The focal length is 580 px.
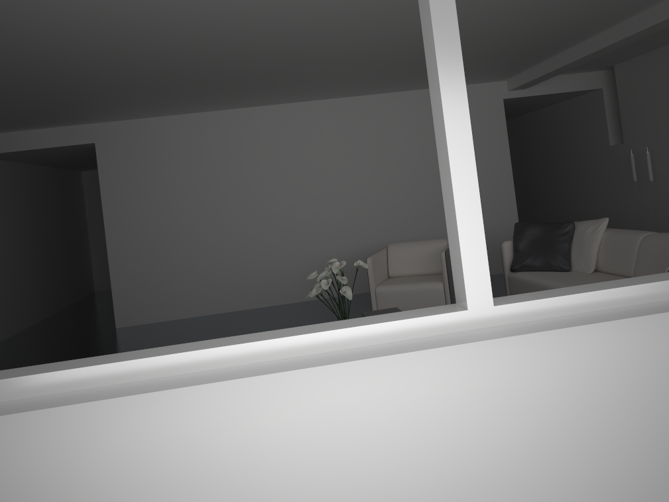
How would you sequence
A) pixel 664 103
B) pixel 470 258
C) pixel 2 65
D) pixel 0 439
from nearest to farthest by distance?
pixel 470 258, pixel 0 439, pixel 2 65, pixel 664 103

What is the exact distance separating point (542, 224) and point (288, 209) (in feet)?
10.4

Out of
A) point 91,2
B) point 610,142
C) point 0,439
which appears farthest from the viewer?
point 610,142

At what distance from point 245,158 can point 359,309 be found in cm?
235

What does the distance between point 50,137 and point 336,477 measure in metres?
6.32

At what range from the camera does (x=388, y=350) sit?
1.66m

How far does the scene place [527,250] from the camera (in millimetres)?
5415

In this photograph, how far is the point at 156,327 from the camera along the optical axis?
22.9 ft

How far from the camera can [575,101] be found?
8.35 meters

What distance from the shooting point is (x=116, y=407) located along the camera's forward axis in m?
1.98

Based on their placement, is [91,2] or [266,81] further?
[266,81]

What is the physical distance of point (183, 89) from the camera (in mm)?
5586

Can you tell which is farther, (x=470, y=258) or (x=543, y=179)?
(x=543, y=179)

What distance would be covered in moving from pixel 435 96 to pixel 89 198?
34.0 feet

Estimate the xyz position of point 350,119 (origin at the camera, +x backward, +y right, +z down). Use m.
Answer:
(-7.31, 0.20, -1.67)

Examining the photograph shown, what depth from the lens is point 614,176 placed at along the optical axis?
25.4 feet

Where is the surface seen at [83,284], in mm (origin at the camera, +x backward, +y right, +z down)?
(-10422, -4422, 584)

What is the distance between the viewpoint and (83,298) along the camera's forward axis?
34.1 ft

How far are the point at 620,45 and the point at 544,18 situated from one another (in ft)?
4.07

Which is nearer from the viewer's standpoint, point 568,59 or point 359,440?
point 359,440

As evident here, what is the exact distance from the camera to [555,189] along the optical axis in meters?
9.41

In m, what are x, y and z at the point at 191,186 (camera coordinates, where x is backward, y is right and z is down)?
(-7.17, -1.76, -0.79)

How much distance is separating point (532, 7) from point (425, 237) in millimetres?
3779
